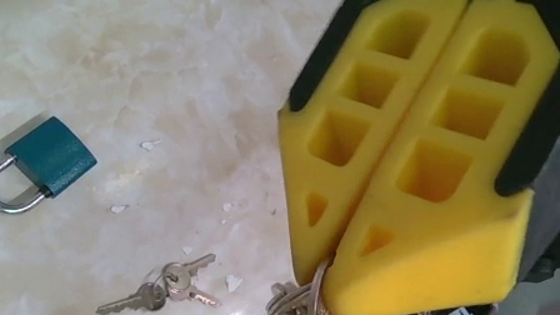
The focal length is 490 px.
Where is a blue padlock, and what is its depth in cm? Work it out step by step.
Position in the image: (51, 158)
Edges: (12, 145), (54, 196)
Size in the image = sqrt((54 - 12)^2 + (196 - 145)^2) = 66 px
Actual size: about 3.6 cm
Depth = focal length * actual size / size in the image = 490 * 3.6 / 66 = 26.7 cm
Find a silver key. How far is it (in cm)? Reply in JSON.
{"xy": [149, 296], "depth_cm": 32.0}
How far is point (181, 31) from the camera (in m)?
0.384
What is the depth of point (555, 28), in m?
0.082
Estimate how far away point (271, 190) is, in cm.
40.7
